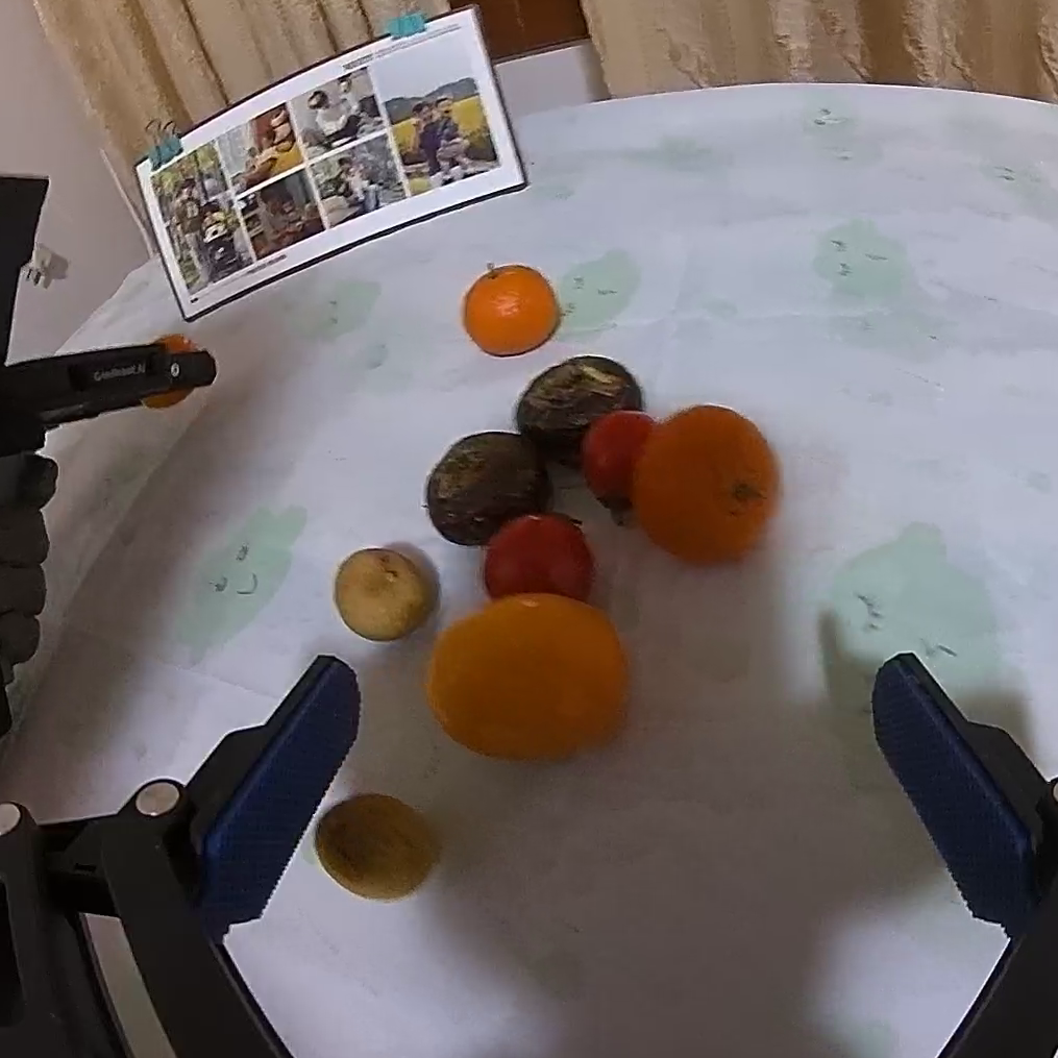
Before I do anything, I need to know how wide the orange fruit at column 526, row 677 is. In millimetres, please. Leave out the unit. 43
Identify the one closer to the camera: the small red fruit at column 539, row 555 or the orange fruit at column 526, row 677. orange fruit
